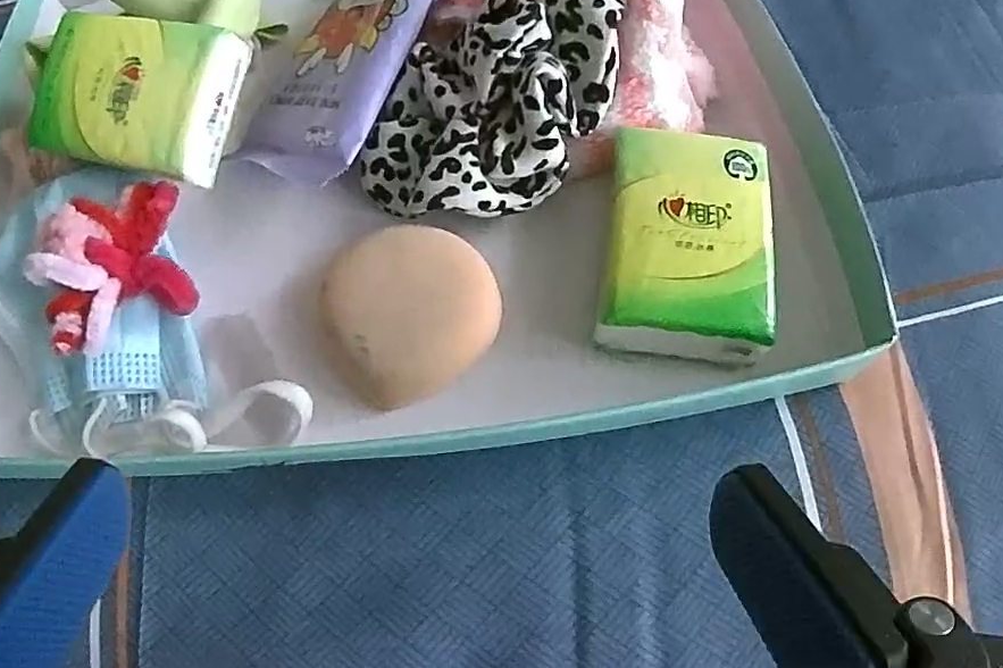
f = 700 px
Cropping slivers off the image's upper edge, which object is lost sooner, the purple wipes pack at (351, 63) or the beige sponge at (410, 315)? Answer: The purple wipes pack.
If the photo were rotated 180 degrees, which side would the purple wipes pack at (351, 63) end up on, right or left? Answer: Right.
Someone directly in front of the camera, looking back at it, wants to face the purple wipes pack at (351, 63). Should they turn right or left? Answer: Right.
